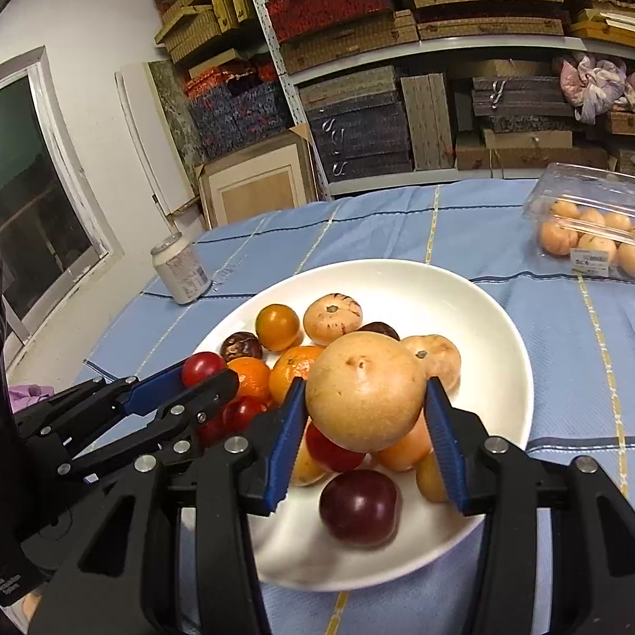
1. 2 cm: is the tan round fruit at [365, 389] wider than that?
Yep.
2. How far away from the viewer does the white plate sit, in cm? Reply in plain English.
Its depth is about 25.3 cm.
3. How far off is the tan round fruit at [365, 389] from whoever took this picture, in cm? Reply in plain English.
9.9 cm.
